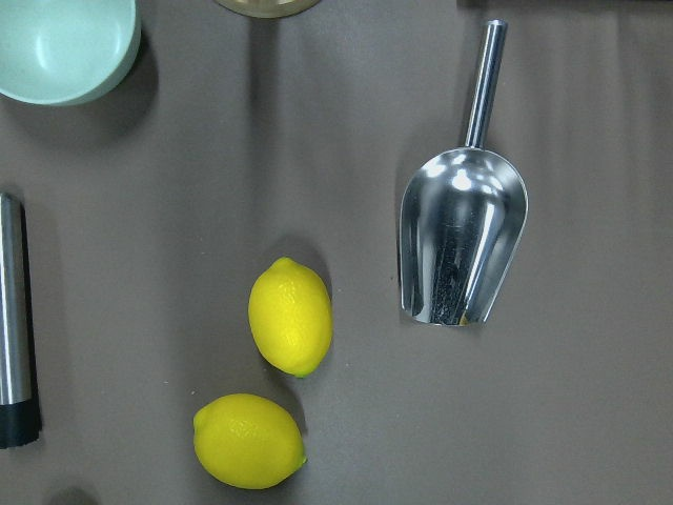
Prompt: At what distance from the camera does the metal scoop at 463,247 appear?
Response: 38.6cm.

Prompt: How far back from the lens is point 430,490?
Response: 41.9cm.

Prompt: depth check: the lemons at 291,317 beyond point 78,177? Write 1 for yes and 0 for no.
Response: 0

Prompt: is the camera less than 17cm away from point 550,320
Write 1 for yes and 0 for no.
Response: 0

Prompt: Point 652,460 — depth?
Response: 41.8cm.

Prompt: Range to point 437,178?
Response: 37.4cm.

Prompt: Along the viewing direction, how far away is point 476,281?
Response: 39.1cm.

